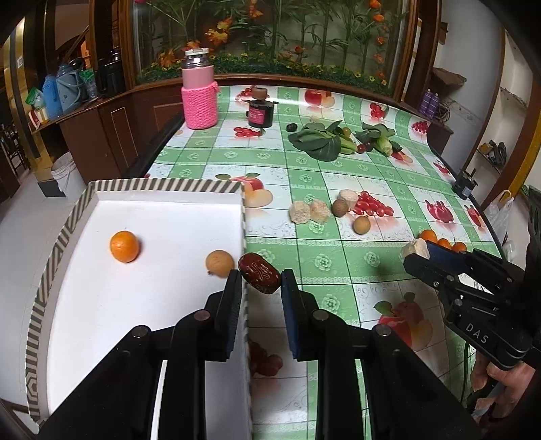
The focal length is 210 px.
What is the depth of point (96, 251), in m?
0.19
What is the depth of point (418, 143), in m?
0.52
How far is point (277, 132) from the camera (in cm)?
43.2
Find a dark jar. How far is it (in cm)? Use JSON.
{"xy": [262, 109], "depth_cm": 40.7}
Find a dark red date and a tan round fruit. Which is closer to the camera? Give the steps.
Dark red date: at (258, 272), depth: about 11.6 cm
Tan round fruit: at (218, 262), depth: about 19.1 cm
Comparison: 11.6 < 19.1
Answer: dark red date
